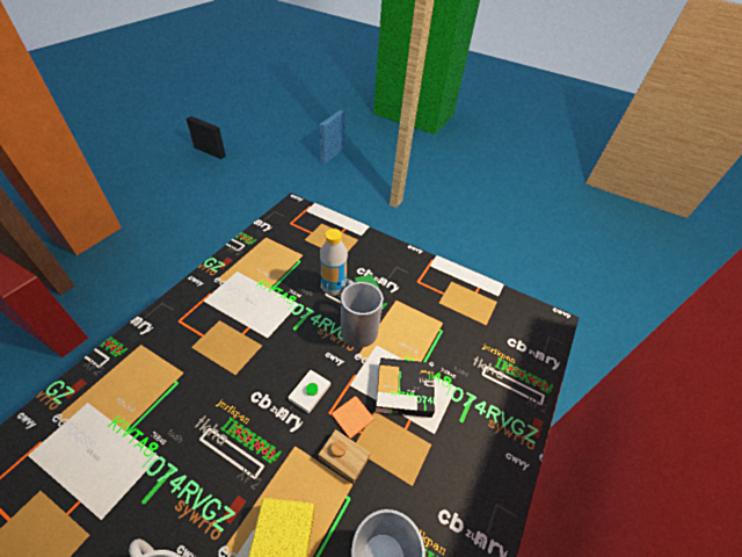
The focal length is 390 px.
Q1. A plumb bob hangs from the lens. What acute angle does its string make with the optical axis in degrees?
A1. 42

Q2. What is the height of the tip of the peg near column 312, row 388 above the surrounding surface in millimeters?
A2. 9

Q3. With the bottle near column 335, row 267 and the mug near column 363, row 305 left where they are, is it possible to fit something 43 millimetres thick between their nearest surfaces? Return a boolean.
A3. false

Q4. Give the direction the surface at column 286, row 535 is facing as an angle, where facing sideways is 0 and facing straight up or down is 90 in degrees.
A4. 90

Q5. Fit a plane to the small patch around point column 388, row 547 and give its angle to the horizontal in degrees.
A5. 0

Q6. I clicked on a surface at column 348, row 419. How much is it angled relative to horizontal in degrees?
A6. 0

